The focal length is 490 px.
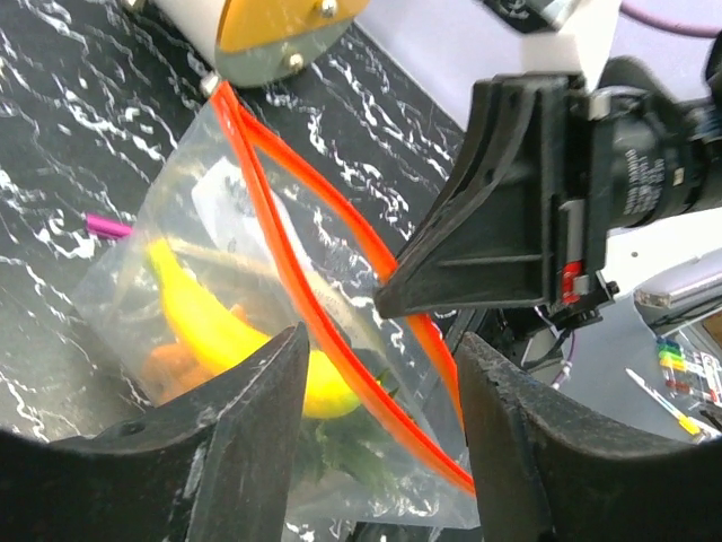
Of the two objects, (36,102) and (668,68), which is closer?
(36,102)

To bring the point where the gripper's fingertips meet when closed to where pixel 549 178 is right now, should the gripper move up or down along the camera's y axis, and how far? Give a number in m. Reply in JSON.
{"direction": "up", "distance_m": 0.059}

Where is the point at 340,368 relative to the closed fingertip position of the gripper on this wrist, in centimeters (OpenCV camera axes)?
(-1.4, 2.0, 5.4)

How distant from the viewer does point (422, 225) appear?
0.779ft

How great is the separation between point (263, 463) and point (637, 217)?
0.205 meters

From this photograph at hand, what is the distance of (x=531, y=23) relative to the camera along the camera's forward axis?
209 millimetres

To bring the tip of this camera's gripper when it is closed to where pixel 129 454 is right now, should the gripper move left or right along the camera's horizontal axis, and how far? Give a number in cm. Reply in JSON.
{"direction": "left", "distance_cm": 2.9}

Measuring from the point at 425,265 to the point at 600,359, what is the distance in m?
0.572

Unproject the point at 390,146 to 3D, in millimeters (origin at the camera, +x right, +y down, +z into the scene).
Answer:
(41, -166, 652)

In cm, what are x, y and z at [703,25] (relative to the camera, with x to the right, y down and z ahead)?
(40.6, -29.1, 55.3)

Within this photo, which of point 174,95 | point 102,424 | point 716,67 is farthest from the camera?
point 174,95

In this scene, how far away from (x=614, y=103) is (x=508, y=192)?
0.175ft

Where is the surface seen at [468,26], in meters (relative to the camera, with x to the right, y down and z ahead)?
(0.158, -0.357, 0.704)

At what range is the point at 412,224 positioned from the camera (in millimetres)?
610

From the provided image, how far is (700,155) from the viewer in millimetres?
212

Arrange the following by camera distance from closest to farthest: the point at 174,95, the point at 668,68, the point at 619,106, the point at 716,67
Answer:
the point at 619,106 < the point at 716,67 < the point at 174,95 < the point at 668,68

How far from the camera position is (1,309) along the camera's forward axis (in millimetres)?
361

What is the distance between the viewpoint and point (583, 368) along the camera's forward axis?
65.4 cm

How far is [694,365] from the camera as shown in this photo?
2.526ft

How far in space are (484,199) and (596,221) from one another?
0.049 meters

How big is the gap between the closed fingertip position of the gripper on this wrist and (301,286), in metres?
0.059

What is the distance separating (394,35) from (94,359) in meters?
0.641

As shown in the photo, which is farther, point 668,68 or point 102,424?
point 668,68

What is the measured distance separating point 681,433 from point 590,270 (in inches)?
26.52

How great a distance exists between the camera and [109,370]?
0.377 meters

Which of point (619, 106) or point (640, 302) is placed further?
point (640, 302)

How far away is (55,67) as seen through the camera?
46.4 centimetres
